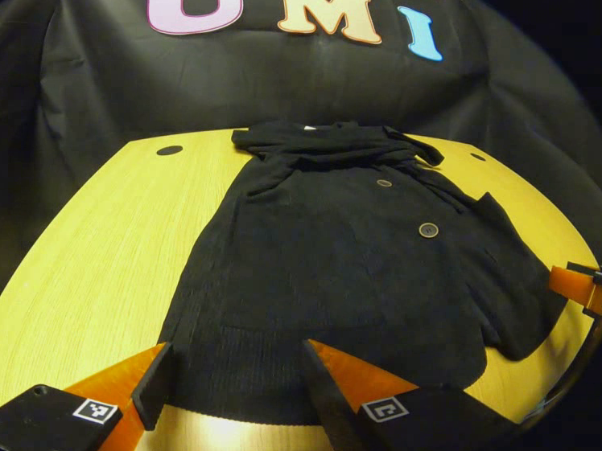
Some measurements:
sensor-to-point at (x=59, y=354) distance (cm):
9.0
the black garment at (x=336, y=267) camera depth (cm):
19.4
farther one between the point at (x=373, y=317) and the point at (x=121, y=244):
point at (x=121, y=244)
